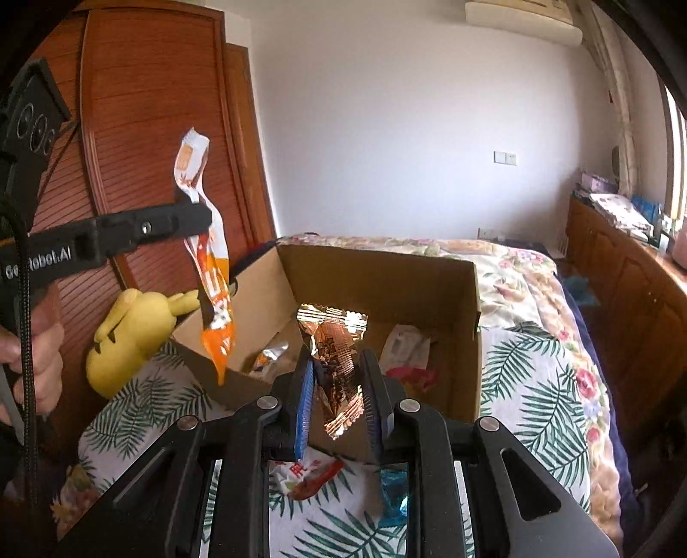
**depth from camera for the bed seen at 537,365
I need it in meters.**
Approx. 0.284 meters.

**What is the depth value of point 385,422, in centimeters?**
Approx. 7.1 centimeters.

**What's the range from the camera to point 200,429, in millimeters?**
Approx. 63 millimeters.

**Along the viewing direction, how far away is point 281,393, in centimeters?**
Approx. 8.6 centimeters.

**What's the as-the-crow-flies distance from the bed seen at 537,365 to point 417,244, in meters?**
Approx. 1.014 meters.

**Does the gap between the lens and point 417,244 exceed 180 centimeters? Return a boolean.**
False

